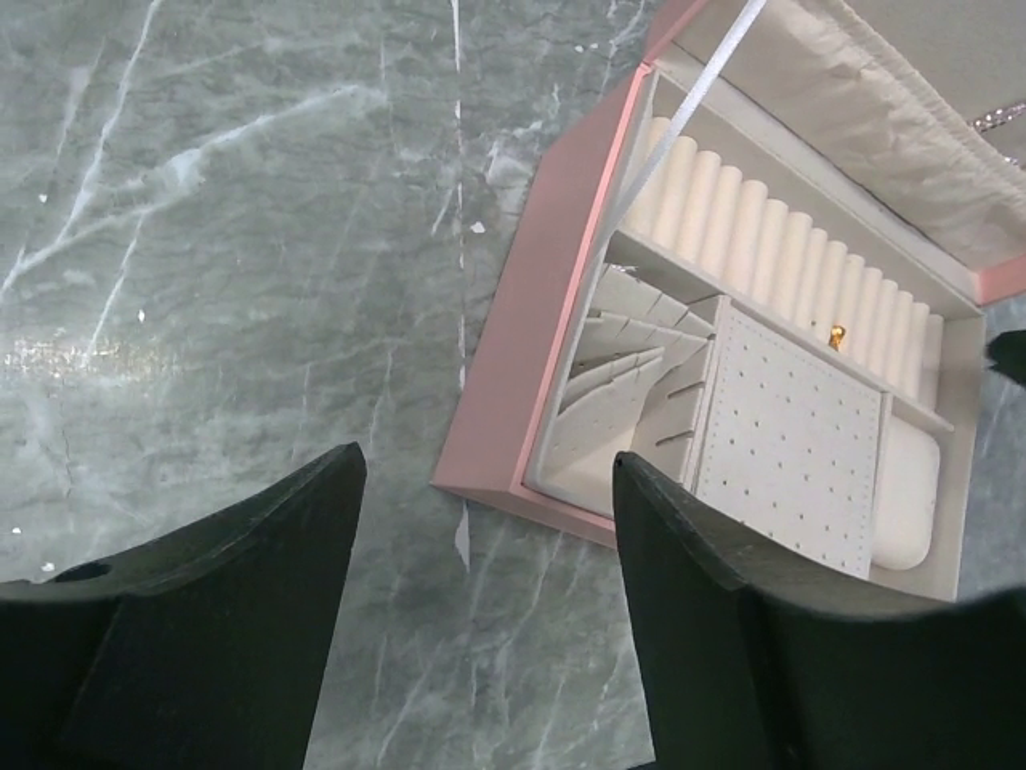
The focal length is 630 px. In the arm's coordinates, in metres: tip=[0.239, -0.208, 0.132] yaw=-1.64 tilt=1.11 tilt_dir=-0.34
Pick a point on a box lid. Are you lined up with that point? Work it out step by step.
Box lid: at (810, 63)
Where the gripper would land if lowered straight down: (356, 472)
Gap right in the image ≈ 0.131 m
Gap up in the image ≈ 0.152 m
Image right, in the arm's axes = (cos(yaw), sin(yaw)) = (cos(-1.64), sin(-1.64)) = (-0.069, -0.998)
Image up, in the arm's axes = (-sin(yaw), cos(yaw)) = (0.998, -0.069)
Move = gap right · image right + gap up · image up = 0.131 · (-0.069, -0.998) + 0.152 · (0.998, -0.069) = (0.143, -0.141) m
Goal = tip + move = (0.239, -0.208) + (0.143, -0.141) = (0.382, -0.349) m
Length of the move = √(0.143² + (-0.141)²) = 0.201 m
Lined up (within 0.02 m)? 0.201 ≥ 0.02, so no
